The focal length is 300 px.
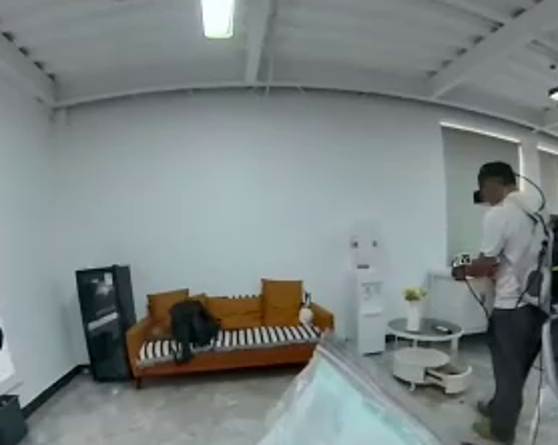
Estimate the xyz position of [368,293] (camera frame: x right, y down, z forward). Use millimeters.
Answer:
(882, 666, 2863)

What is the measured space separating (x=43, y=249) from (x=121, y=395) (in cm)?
157.1

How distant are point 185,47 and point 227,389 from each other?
3.035 metres

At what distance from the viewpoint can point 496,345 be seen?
1324 millimetres

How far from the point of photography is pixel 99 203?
2853 millimetres

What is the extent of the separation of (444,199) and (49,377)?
458.4 centimetres

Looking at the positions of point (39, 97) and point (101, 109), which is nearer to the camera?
point (39, 97)

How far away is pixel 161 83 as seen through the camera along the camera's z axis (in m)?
2.972

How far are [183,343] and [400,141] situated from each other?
3.135 metres

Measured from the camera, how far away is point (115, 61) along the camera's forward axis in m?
2.679

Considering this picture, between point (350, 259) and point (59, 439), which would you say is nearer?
point (59, 439)

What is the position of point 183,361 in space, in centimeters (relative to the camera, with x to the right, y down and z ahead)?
(-77.3, 108.6, 216.6)

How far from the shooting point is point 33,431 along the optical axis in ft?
4.558

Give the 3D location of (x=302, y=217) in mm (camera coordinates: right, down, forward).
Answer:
(236, -55, 3183)

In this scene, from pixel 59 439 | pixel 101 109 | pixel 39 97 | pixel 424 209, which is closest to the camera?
pixel 59 439

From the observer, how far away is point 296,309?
2859 mm

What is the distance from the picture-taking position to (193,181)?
3.037 meters

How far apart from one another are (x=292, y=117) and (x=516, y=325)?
108.73 inches

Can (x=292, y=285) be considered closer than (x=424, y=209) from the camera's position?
Yes

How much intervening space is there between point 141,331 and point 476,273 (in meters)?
2.463

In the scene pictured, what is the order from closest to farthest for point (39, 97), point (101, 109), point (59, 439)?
point (59, 439) → point (39, 97) → point (101, 109)

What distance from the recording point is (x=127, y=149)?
296.4 centimetres

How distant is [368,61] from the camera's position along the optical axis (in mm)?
3138
